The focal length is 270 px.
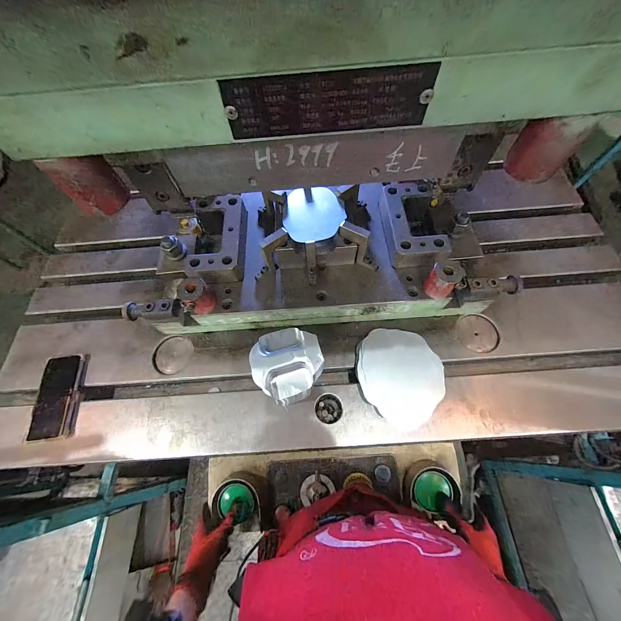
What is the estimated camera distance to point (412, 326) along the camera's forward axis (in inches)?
22.52

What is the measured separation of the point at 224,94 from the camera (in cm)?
18.6

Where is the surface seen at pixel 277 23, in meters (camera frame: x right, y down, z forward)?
(-0.019, -0.164, 0.155)

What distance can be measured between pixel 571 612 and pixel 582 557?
383 millimetres

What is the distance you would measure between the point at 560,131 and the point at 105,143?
1.230ft

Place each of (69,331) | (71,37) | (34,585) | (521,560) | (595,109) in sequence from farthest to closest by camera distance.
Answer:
(521,560)
(34,585)
(69,331)
(595,109)
(71,37)

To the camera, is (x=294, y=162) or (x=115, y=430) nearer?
(x=294, y=162)

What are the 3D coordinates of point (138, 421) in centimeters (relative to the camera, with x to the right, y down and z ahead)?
(-33.4, 21.5, 52.2)

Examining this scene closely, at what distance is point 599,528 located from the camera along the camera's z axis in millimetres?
681

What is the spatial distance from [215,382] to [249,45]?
1.845 ft

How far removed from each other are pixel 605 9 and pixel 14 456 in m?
0.94

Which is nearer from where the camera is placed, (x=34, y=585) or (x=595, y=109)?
(x=595, y=109)

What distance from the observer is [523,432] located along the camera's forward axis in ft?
1.57

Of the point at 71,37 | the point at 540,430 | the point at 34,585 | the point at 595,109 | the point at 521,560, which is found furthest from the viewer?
the point at 521,560

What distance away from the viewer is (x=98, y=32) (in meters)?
0.15

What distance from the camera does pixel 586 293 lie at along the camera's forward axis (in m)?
0.56

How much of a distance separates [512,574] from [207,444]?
51.97 inches

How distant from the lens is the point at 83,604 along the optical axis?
66.9cm

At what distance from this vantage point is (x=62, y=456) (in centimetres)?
49.2

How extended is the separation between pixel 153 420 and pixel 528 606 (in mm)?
567

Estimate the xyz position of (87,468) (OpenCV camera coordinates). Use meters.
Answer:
(-1.026, 0.728, 1.238)

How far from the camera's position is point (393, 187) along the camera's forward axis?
1.879 feet

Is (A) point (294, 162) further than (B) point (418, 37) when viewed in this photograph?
Yes
